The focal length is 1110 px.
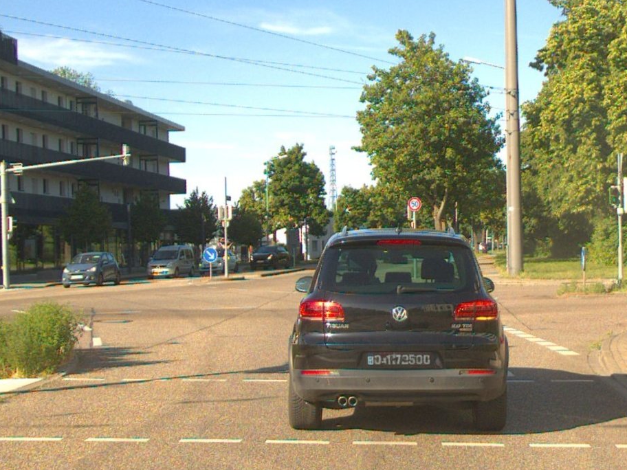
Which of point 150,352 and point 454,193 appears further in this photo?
point 454,193

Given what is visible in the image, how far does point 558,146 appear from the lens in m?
42.4

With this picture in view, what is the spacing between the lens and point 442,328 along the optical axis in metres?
8.47

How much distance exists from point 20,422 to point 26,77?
214 feet

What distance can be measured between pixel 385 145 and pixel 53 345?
4565 cm

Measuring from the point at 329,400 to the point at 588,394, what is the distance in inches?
152

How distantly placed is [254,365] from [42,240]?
6165 centimetres

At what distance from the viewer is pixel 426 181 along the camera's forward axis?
58.1 meters

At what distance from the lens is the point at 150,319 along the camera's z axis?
23512 millimetres

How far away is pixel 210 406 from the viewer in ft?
35.6

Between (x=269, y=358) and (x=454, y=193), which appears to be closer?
(x=269, y=358)

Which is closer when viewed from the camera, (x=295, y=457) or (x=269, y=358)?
(x=295, y=457)

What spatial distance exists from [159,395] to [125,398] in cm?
42

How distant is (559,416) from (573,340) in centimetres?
779

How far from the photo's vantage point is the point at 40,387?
12.4 metres

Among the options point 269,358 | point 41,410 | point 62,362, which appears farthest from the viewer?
point 269,358

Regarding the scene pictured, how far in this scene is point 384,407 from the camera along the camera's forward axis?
878 cm

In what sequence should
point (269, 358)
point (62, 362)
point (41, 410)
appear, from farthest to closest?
point (269, 358)
point (62, 362)
point (41, 410)

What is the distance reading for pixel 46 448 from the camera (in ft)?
28.0

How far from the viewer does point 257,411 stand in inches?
411

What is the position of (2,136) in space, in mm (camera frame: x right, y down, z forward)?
(-19222, -5817, 71345)

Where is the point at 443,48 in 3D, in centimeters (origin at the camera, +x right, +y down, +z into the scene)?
(701, -966, 5993)

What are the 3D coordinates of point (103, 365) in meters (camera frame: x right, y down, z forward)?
(-2.68, 1.60, 14.60)
